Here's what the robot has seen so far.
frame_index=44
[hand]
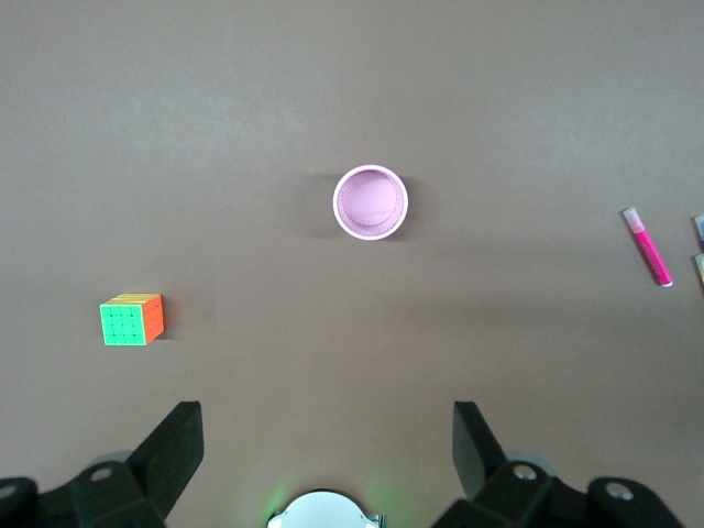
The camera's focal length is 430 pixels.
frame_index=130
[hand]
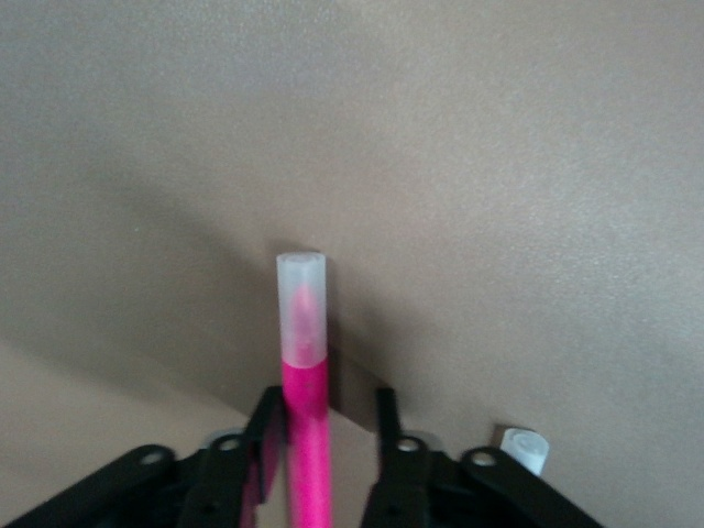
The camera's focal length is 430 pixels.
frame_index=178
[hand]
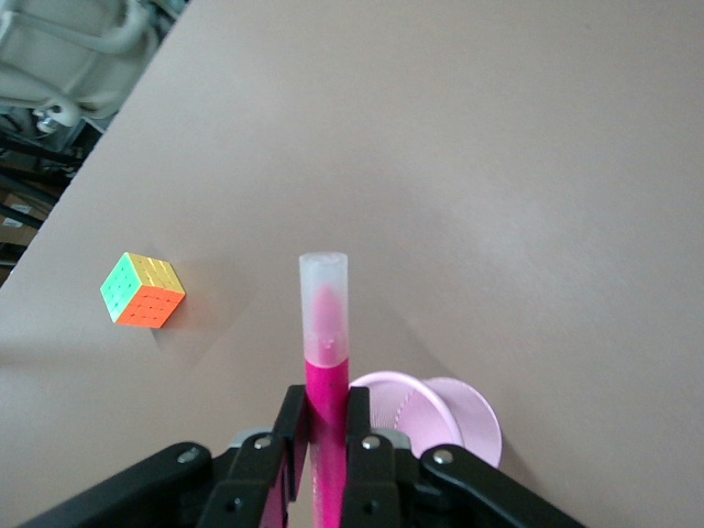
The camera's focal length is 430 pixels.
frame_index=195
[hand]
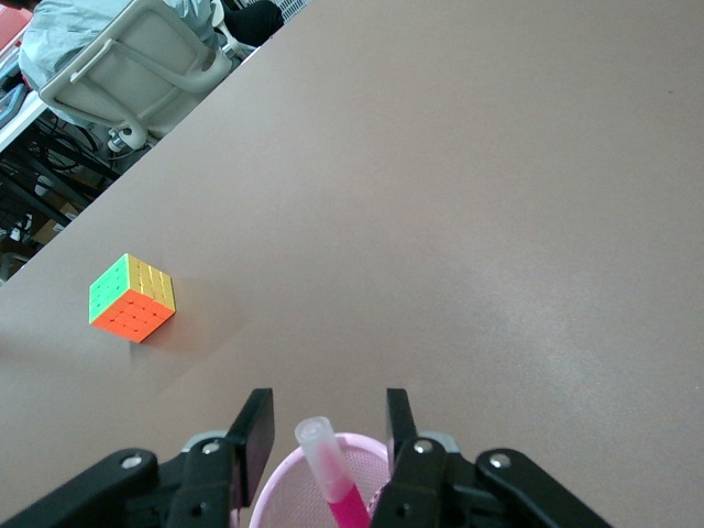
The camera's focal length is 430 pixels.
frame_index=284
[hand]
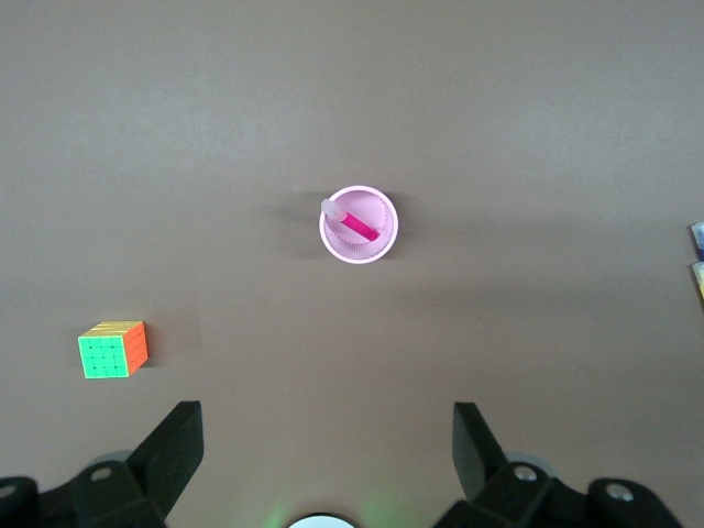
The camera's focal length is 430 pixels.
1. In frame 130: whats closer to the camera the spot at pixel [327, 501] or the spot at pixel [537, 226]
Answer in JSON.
{"result": "spot at pixel [537, 226]"}
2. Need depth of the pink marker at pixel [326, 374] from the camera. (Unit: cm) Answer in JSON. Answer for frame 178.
{"result_cm": 14.2}
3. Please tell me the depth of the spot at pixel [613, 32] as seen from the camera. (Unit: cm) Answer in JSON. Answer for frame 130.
{"result_cm": 11.6}
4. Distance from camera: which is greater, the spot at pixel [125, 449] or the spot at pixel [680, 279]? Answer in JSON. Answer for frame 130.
{"result": "spot at pixel [125, 449]"}
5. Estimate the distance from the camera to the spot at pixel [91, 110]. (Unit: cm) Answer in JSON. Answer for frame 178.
{"result_cm": 140.3}
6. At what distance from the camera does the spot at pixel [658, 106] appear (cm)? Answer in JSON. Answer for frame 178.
{"result_cm": 28.9}
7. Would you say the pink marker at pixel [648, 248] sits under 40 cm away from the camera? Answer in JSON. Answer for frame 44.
{"result": false}
